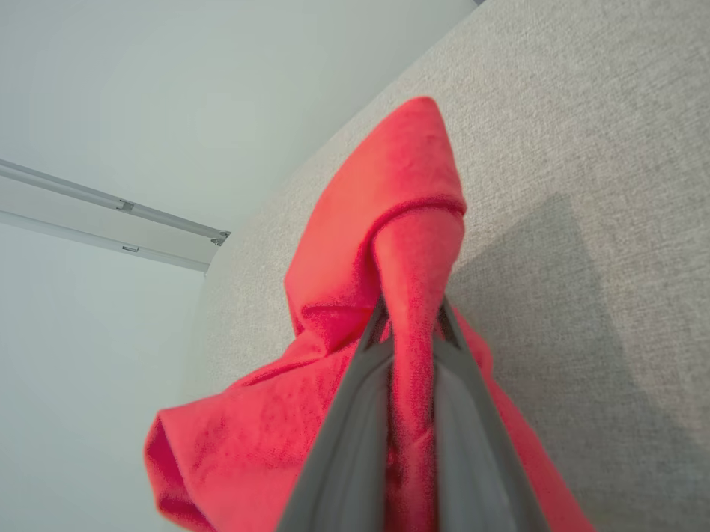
distance camera to pixel (584,170): 14.5 centimeters
range to pixel (129,181): 94.5 centimeters
3D dist pixel (499,105) to pixel (619,241): 11.0 centimeters
